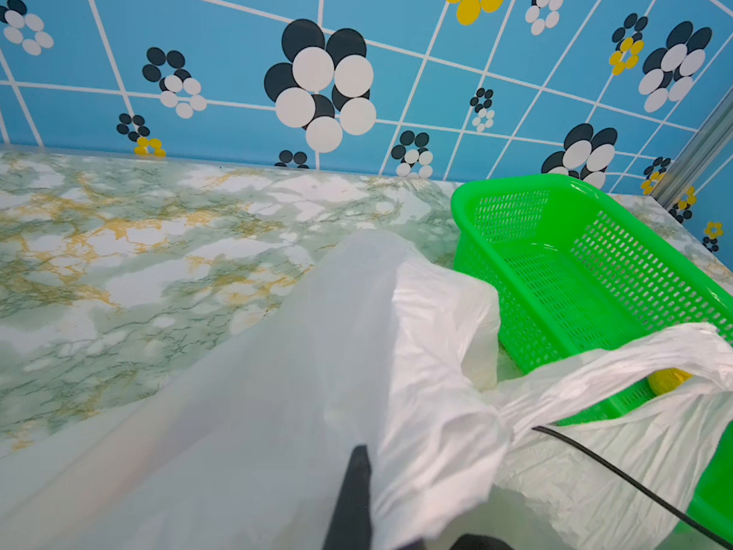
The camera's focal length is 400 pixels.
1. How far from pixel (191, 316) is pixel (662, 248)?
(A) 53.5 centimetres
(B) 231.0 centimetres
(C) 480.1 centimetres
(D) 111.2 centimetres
A
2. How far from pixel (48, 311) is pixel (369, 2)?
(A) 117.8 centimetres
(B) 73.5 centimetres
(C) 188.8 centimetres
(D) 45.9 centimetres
D
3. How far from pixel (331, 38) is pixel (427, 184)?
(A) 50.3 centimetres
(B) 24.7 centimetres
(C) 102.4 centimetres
B
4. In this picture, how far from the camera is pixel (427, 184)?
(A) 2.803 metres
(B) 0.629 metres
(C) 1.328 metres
B
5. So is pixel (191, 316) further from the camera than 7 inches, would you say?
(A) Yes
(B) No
A
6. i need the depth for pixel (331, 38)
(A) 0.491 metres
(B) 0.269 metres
A
